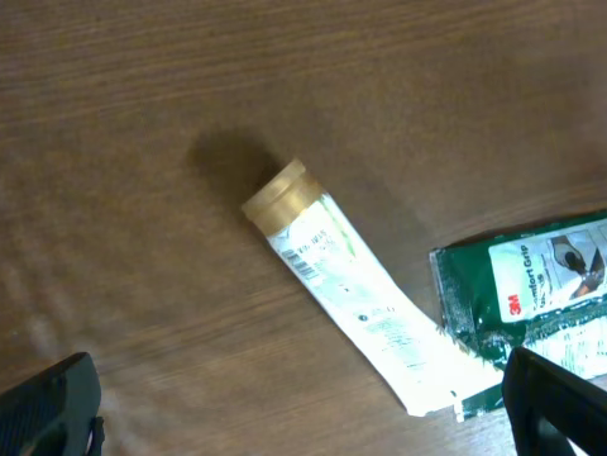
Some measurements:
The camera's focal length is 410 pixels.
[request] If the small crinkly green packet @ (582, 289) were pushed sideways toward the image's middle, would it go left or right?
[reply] left
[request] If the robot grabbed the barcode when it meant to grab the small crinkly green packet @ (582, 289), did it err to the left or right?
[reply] left
